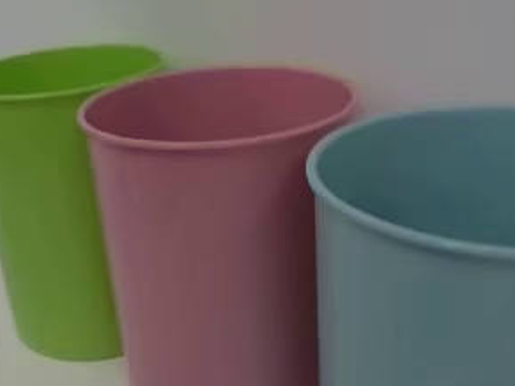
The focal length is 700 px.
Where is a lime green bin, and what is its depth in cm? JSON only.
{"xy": [52, 190], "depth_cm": 49.6}
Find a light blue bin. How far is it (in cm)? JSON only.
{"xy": [464, 367], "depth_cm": 24.9}
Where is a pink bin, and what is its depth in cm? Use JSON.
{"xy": [218, 261], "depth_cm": 37.1}
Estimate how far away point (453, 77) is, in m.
0.407
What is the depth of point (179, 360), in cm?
41.5
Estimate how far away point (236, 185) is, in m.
0.347
